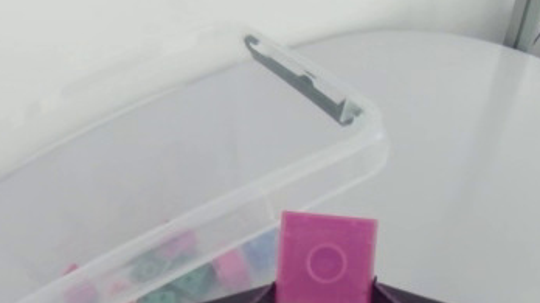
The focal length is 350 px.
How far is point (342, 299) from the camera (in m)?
0.101
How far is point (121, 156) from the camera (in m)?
0.400
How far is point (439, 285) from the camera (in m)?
0.293
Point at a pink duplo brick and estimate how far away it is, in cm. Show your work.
Pixel: (328, 241)
Edge pixels: (278, 259), (373, 268)
Apparent size = √((373 − 278)² + (268 − 259)²) = 95 px
Real size ≈ 2.8 cm
Depth = focal length × real size ÷ apparent size = 350 × 2.8 ÷ 95 = 10.3 cm
